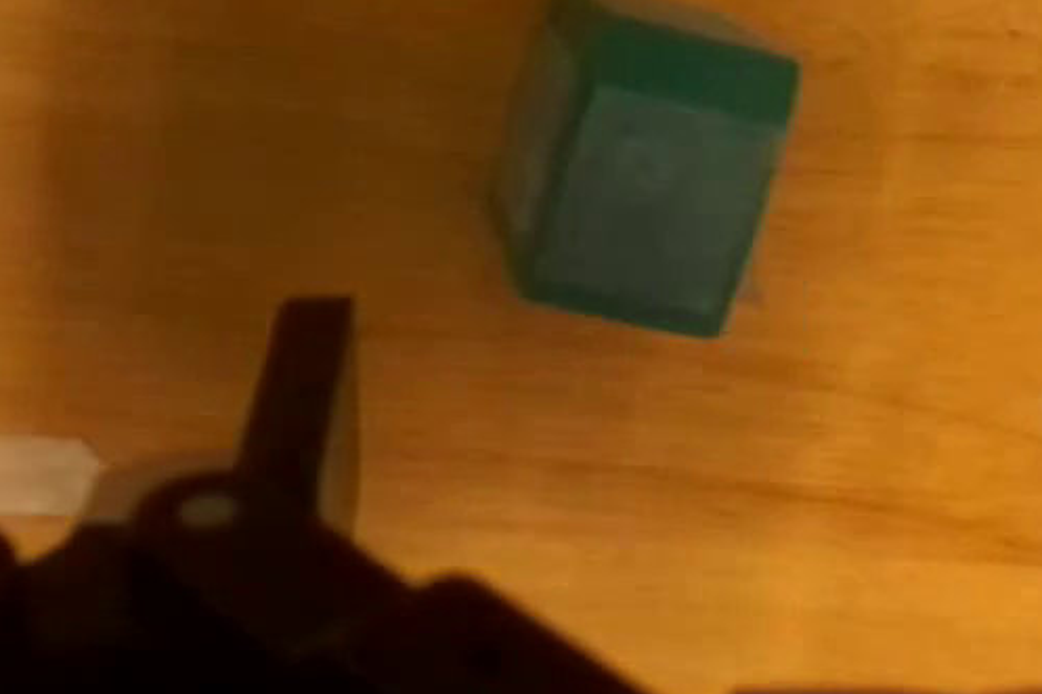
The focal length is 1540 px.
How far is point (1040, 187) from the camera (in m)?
0.23
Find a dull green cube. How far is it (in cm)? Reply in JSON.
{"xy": [655, 101], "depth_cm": 18.8}
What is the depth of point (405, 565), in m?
0.24
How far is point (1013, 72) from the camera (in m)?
0.23
